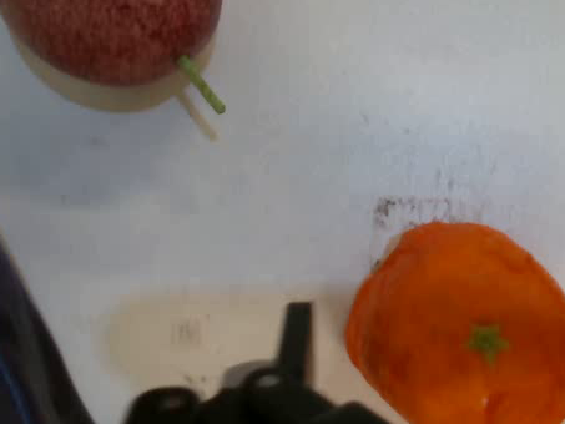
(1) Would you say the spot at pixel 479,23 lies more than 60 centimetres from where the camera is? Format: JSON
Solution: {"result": false}
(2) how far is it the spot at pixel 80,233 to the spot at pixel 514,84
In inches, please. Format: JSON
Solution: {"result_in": 5.7}
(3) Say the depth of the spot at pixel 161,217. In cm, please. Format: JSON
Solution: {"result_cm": 23.9}
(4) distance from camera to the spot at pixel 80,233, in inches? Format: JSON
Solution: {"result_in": 9.5}
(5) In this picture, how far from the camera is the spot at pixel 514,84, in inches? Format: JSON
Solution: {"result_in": 9.2}
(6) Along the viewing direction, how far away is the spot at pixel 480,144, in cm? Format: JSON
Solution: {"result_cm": 23.4}
